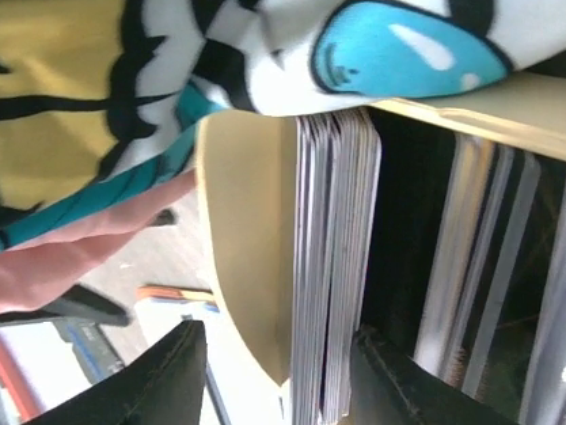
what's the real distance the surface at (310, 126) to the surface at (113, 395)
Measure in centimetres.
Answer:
approx. 6.9 cm
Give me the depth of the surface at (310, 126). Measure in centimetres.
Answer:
approx. 12.9 cm
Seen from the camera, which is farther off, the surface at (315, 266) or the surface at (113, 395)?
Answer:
the surface at (315, 266)
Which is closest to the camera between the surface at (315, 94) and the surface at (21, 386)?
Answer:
the surface at (315, 94)
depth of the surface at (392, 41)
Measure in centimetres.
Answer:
approx. 10.5 cm
